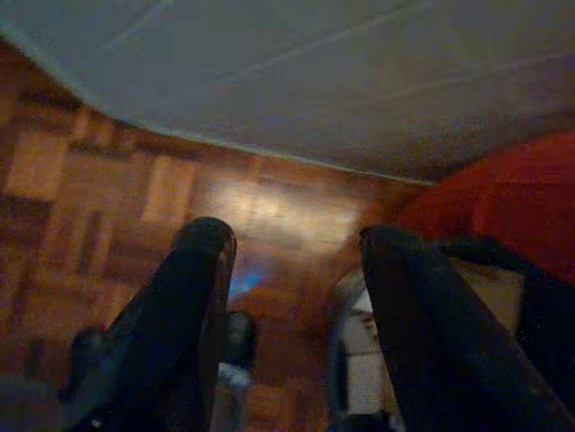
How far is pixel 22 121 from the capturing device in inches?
26.68

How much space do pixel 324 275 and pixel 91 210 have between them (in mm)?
448

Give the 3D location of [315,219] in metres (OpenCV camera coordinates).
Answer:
(0.052, 0.013, 0.668)

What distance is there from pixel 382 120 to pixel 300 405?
0.535 meters

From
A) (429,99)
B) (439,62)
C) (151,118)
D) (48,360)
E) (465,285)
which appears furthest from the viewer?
(48,360)

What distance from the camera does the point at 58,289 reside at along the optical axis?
66.2 centimetres

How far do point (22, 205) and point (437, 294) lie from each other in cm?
80.1

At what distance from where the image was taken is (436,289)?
66 millimetres

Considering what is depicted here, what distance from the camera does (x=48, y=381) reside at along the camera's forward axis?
65.0cm

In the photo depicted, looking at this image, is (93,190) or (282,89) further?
(93,190)

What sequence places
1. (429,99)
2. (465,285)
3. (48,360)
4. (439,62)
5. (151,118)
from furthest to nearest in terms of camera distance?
1. (48,360)
2. (151,118)
3. (429,99)
4. (439,62)
5. (465,285)

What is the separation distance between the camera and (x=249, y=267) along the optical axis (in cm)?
67.0

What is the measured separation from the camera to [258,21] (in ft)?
0.819

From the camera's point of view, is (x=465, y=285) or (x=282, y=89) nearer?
(x=465, y=285)

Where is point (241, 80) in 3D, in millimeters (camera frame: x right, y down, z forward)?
(-44, -125, 345)

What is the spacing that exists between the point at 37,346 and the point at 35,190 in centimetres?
28.4

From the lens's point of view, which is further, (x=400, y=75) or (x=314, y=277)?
(x=314, y=277)

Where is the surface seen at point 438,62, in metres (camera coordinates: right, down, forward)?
(0.108, -0.107, 0.258)

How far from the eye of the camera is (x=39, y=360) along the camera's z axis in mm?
653

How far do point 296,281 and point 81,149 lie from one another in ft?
1.538

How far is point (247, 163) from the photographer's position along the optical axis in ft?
2.194

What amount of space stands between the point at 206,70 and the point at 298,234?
38.6 centimetres

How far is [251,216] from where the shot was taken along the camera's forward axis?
0.670 meters
